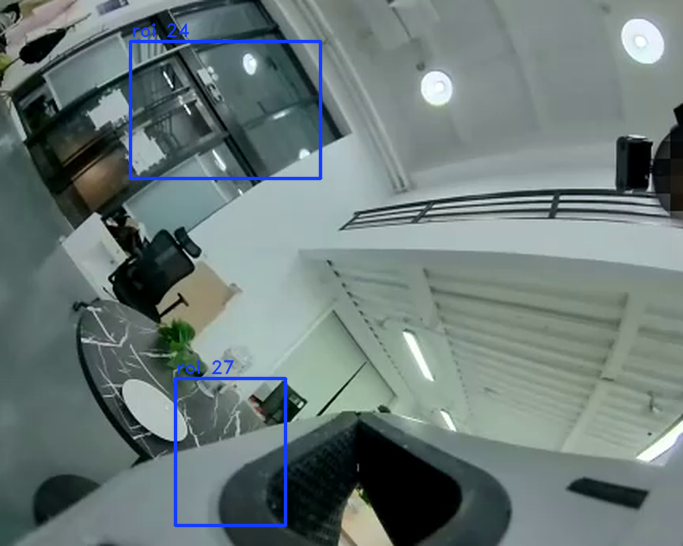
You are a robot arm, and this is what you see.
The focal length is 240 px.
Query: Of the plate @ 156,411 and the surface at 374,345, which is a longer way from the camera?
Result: The surface at 374,345
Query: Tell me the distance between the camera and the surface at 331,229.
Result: 4.13 meters
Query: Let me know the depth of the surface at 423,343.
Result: 3.08 meters
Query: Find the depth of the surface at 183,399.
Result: 0.51 meters
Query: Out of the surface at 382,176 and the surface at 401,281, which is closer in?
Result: The surface at 401,281
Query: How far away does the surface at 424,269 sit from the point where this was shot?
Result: 2.48 meters
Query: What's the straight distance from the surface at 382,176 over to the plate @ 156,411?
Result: 5.04 meters
